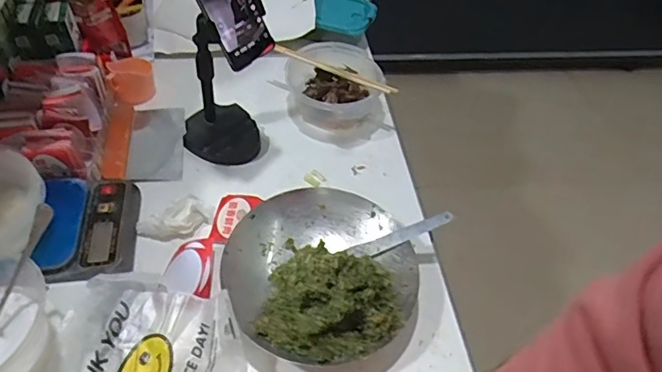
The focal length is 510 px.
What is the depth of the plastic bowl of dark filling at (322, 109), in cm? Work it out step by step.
Edges: (285, 81), (385, 81)
Physical size ≈ 15.7 cm
Size in pixels = 385 − 285 = 100 px
Depth = focal length × physical size / size in pixels = 510 × 15.7 / 100 = 80.1 cm
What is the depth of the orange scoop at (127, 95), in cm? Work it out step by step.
Edges: (130, 57), (124, 178)
Physical size ≈ 18.3 cm
Size in pixels = √((130 − 124)² + (178 − 57)²) = 121 px
Depth = focal length × physical size / size in pixels = 510 × 18.3 / 121 = 77.1 cm
